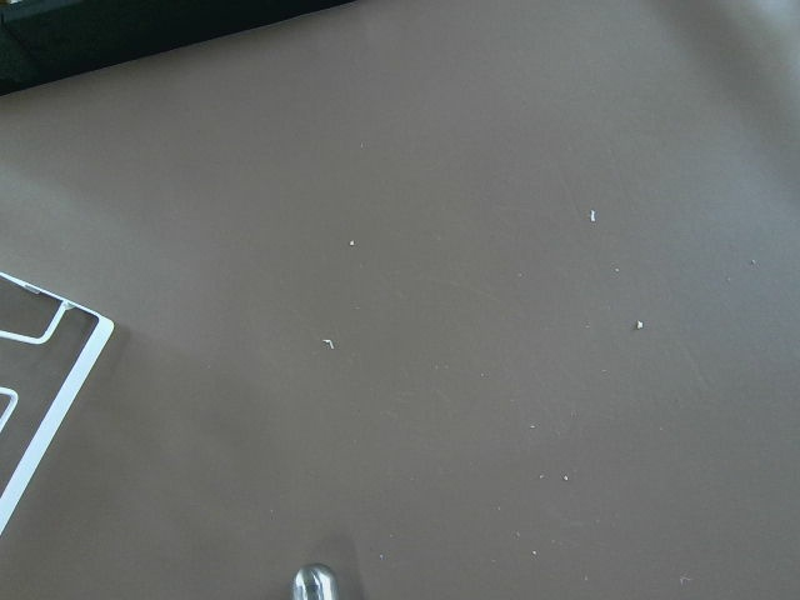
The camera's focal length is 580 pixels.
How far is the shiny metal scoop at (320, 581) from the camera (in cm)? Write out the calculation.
Real size ≈ 2.1 cm
Endpoints: (294, 581), (335, 581)
Size in pixels = 335 - 294 = 41 px
Distance from the camera = focal length * real size / size in pixels = 580 * 2.1 / 41 = 29.7 cm
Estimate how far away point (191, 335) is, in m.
0.339
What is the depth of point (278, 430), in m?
0.321
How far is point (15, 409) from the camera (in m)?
0.328
